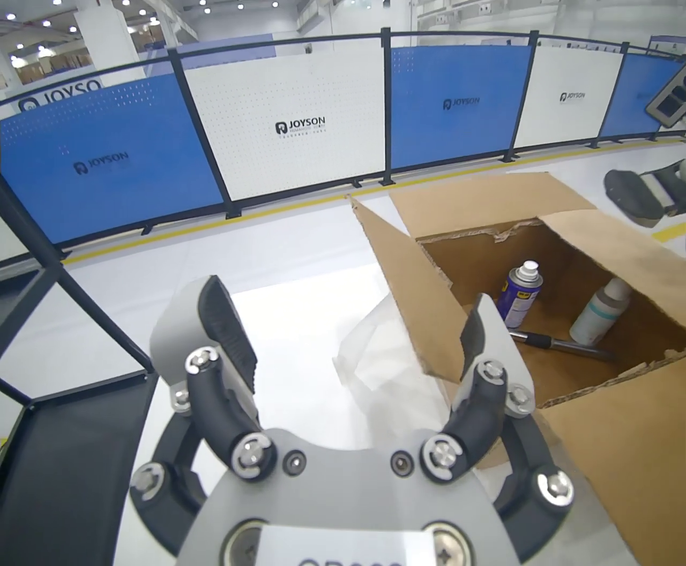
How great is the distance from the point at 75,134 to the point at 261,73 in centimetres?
139.7

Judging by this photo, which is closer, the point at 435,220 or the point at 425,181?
the point at 435,220

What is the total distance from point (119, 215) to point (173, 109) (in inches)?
38.48

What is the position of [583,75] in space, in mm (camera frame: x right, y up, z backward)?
(2475, 2194, -2390)

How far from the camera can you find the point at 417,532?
1.80 inches

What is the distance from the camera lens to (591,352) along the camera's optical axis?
13.54 inches

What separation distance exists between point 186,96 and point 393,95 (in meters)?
1.604

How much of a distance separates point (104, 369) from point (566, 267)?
5.706 ft

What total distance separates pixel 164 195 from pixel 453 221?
2447mm

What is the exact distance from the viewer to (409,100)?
217.4cm

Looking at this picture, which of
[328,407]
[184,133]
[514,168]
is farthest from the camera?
[514,168]

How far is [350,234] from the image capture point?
6.172 feet

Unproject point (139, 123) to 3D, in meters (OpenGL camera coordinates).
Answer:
(-1.514, 1.142, -1.726)

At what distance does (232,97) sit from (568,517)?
8.218ft

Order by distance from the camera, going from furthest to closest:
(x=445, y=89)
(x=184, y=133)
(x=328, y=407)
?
1. (x=445, y=89)
2. (x=184, y=133)
3. (x=328, y=407)

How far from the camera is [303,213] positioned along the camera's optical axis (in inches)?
86.39

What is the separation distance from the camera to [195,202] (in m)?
2.143

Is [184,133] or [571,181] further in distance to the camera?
[571,181]

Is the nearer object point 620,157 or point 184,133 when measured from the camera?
point 184,133

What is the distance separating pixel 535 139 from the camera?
8.928 feet

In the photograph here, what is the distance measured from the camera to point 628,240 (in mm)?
305

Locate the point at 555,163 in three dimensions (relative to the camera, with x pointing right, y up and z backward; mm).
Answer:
(2216, 1286, -2633)

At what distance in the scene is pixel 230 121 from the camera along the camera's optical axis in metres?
1.894
